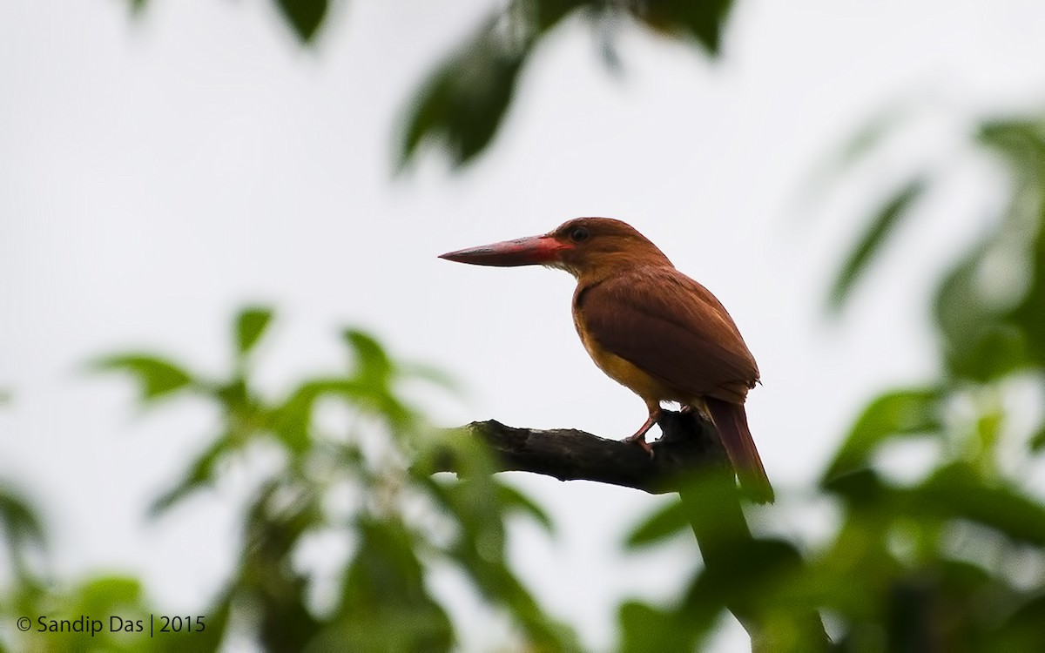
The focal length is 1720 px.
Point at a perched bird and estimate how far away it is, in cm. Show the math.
Location: (647, 327)
Opposite edges: (547, 233), (772, 490)
Size in the image = √((772 - 547)² + (490 - 233)²) = 342 px
Physical size ≈ 17.2 cm
Depth = focal length · physical size / size in the image = 1720 · 17.2 / 342 = 86.5 cm
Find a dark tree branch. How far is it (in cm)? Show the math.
Location: (605, 454)
Opposite edges: (444, 459), (728, 461)
Size in the image = √((728 - 444)² + (461 - 459)²) = 284 px
Physical size ≈ 11.5 cm
Depth = focal length · physical size / size in the image = 1720 · 11.5 / 284 = 69.6 cm
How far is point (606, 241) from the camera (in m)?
0.963
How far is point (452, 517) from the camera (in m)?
0.478
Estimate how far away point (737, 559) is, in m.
0.374
